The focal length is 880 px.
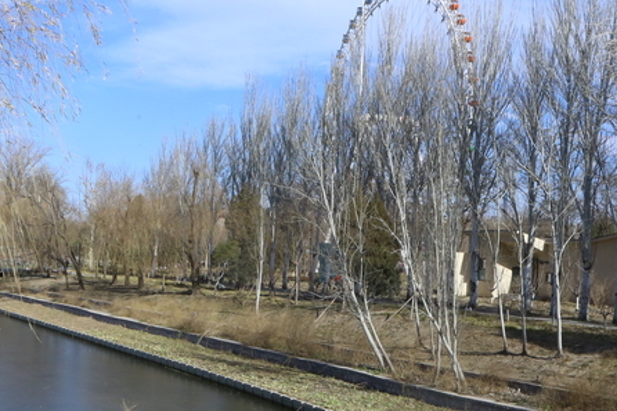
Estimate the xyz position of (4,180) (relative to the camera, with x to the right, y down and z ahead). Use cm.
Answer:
(-155, -13, 445)

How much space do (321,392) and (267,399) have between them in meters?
1.17

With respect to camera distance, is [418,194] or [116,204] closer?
[418,194]

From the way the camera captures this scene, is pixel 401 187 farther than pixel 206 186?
No

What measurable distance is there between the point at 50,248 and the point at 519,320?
13947 mm

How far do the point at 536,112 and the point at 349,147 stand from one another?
511 centimetres

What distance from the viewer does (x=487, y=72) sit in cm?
2506

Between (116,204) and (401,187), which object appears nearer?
(401,187)

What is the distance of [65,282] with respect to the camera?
42.9m

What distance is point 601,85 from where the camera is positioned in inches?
995

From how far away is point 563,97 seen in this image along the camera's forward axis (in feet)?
86.2

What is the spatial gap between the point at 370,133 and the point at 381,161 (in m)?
1.35

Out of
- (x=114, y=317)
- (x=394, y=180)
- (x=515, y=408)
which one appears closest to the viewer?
(x=515, y=408)

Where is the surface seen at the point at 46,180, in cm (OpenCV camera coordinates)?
(-199, -19, 664)

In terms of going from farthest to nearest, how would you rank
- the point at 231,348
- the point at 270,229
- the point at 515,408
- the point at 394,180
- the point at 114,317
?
the point at 270,229 > the point at 114,317 > the point at 231,348 > the point at 394,180 > the point at 515,408

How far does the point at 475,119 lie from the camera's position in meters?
25.2

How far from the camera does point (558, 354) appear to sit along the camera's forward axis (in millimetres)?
20692

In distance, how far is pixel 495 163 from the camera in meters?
27.8

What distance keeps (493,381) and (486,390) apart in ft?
2.34

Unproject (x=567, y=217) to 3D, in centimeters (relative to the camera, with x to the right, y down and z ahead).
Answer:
(701, 35, 2427)

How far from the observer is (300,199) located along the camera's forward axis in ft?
118

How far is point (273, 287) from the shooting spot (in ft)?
133

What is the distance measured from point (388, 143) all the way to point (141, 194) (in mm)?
28140
